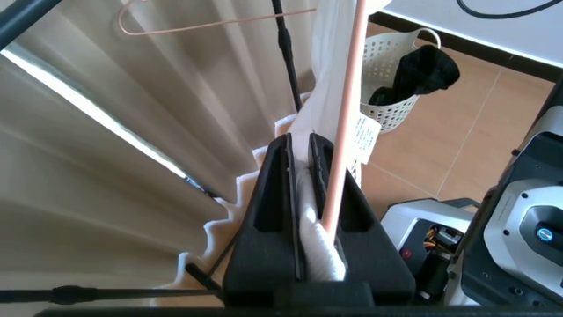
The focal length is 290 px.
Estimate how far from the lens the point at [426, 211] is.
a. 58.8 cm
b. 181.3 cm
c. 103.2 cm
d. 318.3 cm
c.
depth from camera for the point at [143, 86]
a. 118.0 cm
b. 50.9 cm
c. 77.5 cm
c.
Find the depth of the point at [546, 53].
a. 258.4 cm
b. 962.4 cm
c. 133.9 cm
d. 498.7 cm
c.
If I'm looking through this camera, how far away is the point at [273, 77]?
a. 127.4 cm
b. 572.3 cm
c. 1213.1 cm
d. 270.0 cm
a.
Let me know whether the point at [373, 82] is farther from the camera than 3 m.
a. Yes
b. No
b.
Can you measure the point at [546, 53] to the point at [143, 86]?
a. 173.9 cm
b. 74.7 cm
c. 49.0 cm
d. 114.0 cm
a.
